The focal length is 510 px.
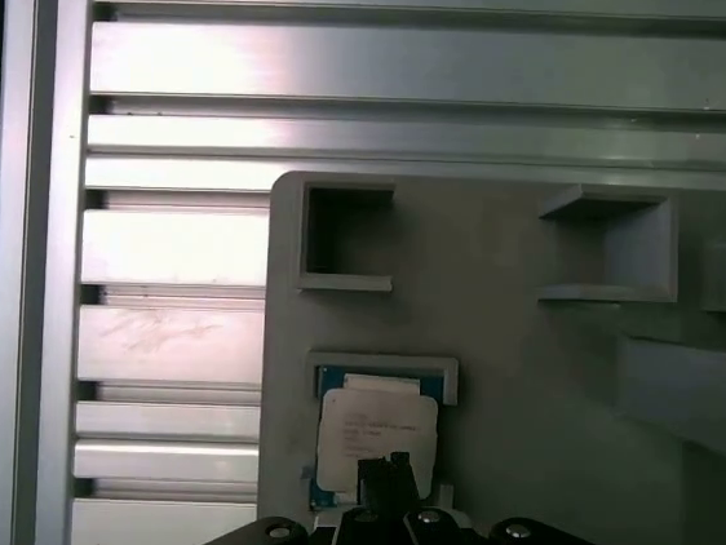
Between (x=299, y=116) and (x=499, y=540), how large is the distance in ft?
0.571

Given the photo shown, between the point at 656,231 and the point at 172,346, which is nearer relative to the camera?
the point at 656,231

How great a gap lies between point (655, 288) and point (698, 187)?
7.7 cm

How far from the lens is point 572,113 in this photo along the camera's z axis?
0.712 ft

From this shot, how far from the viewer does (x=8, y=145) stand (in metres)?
0.211

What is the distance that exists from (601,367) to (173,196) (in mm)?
189

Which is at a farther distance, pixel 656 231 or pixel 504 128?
pixel 504 128

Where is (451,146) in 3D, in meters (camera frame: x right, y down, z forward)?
(0.037, -0.053, 0.216)

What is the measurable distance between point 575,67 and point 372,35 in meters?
0.087

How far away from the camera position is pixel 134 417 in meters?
0.209

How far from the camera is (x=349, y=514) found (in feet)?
0.390

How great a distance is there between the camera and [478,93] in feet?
0.709

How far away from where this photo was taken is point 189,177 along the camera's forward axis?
214 mm

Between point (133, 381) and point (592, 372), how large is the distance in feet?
0.613

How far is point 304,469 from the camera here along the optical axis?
0.200 metres

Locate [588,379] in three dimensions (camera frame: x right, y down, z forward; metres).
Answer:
(0.090, 0.043, 0.205)

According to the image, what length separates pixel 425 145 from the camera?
216 mm

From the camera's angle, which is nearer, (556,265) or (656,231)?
(656,231)

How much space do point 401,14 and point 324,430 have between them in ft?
0.567

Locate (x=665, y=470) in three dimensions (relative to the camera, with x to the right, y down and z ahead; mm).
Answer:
(121, 80, 204)

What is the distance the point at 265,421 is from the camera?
0.201m
